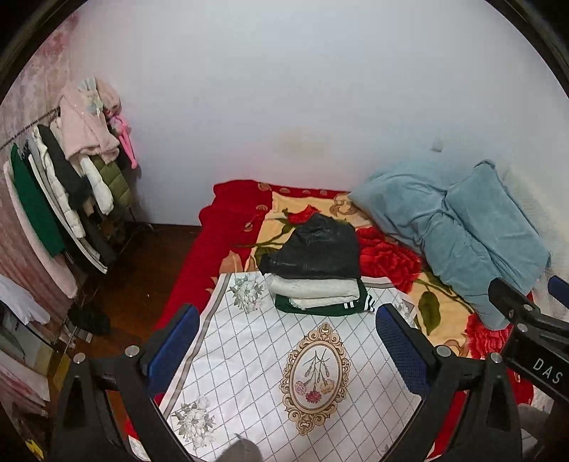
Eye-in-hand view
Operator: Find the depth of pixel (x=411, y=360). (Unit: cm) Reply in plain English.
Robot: Relative to the camera, pixel (x=411, y=360) sits at a depth of 6.8 centimetres.
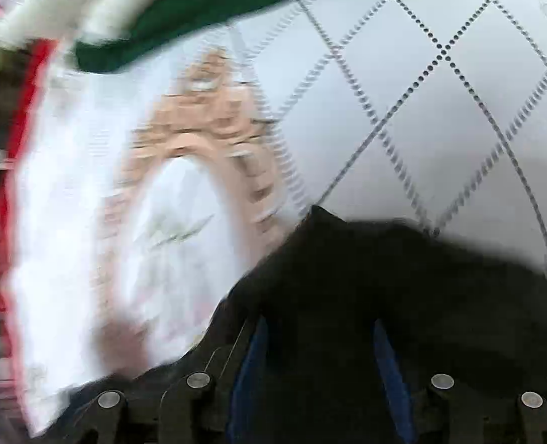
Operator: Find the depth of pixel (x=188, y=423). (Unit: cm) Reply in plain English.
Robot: Relative to the camera, pixel (x=188, y=423) sits at a depth of 5.6 centimetres.
